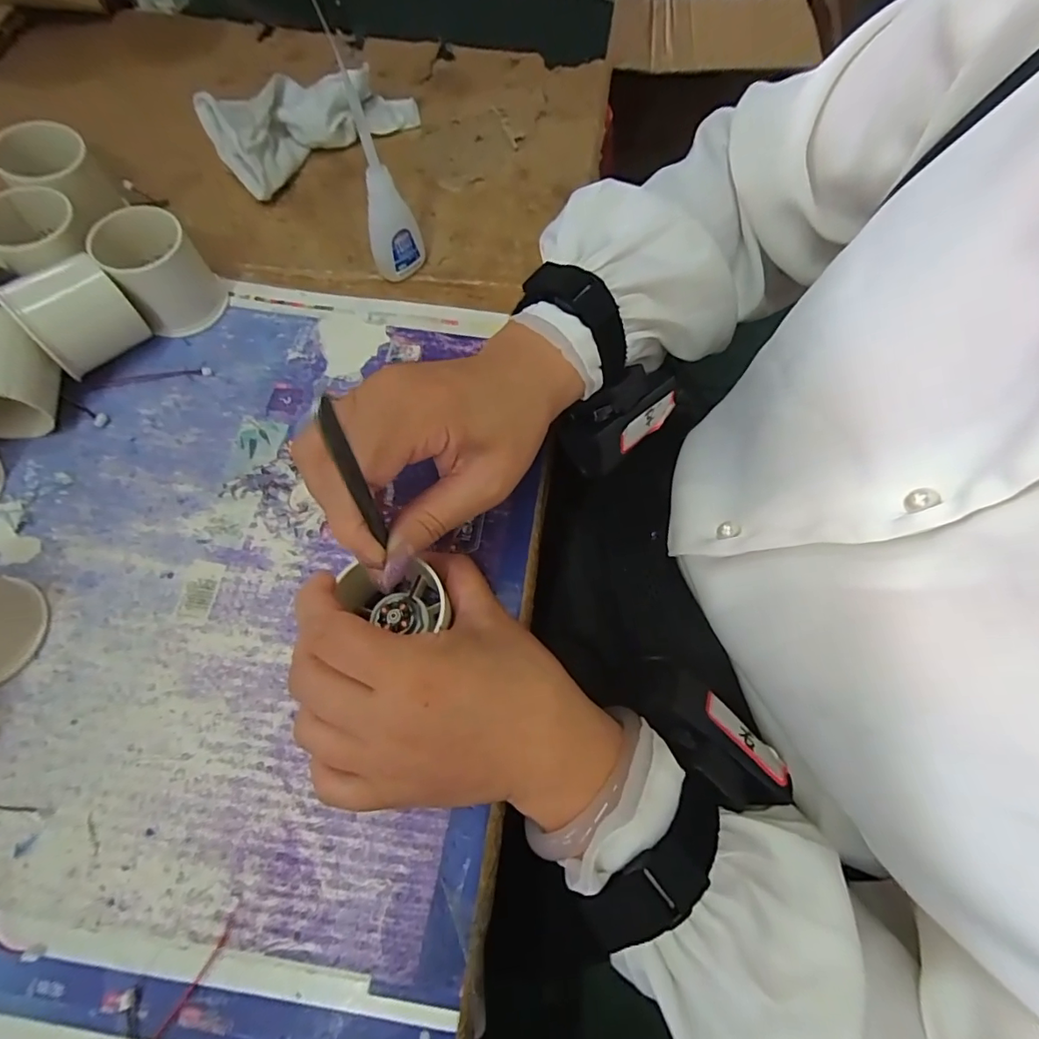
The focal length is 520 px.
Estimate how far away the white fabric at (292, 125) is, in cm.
39.3
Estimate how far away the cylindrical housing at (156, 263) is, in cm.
31.9
